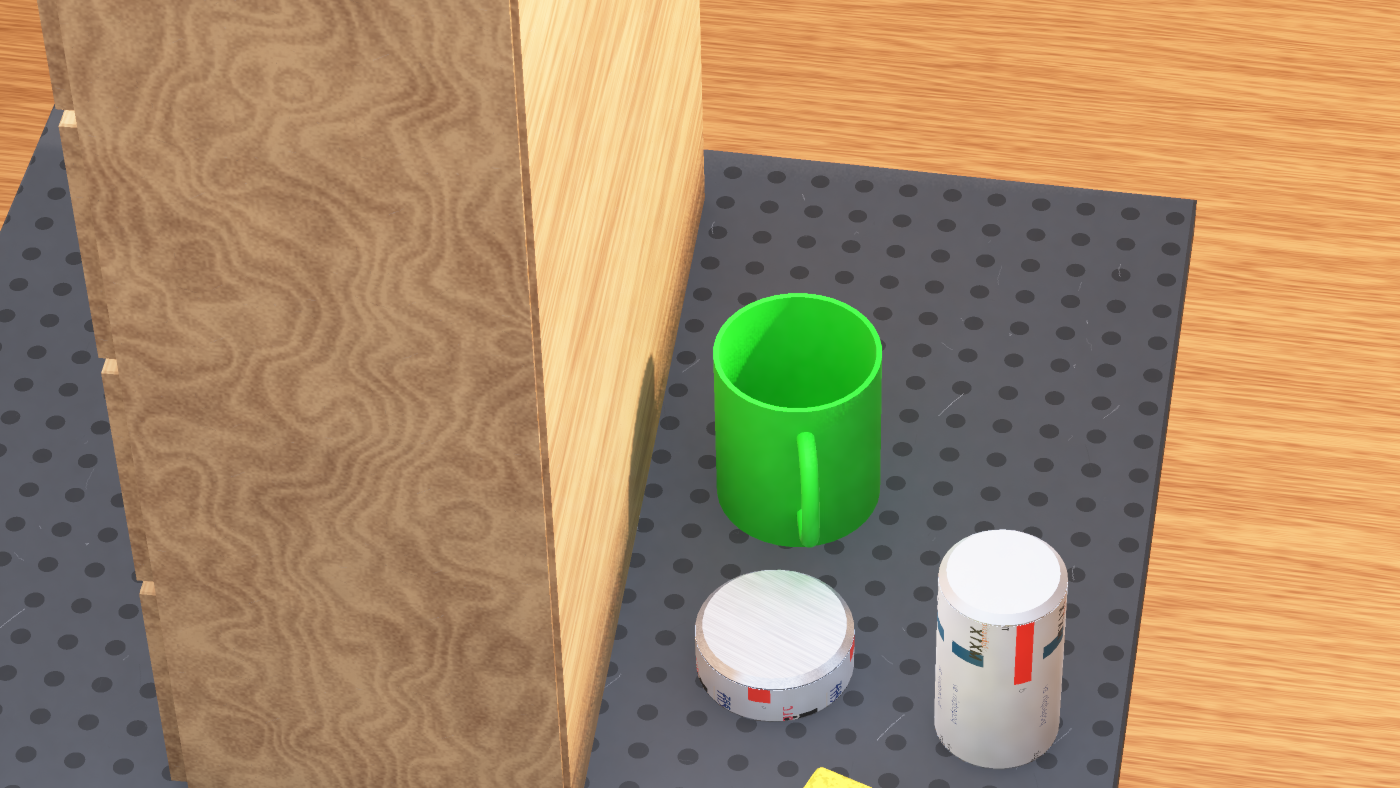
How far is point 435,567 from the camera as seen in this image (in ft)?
6.73

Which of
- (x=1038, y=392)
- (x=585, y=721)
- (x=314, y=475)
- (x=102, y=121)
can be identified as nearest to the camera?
(x=102, y=121)

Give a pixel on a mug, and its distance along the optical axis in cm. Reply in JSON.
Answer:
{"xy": [798, 450], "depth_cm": 225.9}

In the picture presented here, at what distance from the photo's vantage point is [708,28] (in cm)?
371.6

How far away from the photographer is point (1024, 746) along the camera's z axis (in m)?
2.20

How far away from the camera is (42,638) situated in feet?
7.53

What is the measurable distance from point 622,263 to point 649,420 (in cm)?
18.8

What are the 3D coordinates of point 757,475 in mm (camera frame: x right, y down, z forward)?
(31, 44, 2299)

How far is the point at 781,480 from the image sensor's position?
229.5cm

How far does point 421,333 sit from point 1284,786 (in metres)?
1.33

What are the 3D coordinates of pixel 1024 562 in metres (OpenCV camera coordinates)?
(0.166, 0.086, 2.155)

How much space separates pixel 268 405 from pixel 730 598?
36.5 centimetres

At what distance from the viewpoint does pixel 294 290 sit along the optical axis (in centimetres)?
192.9

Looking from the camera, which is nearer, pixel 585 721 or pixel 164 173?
pixel 164 173

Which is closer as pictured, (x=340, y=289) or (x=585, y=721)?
(x=340, y=289)

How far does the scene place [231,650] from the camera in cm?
211.8

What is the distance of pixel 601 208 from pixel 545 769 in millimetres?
291

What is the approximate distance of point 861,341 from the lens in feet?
7.60
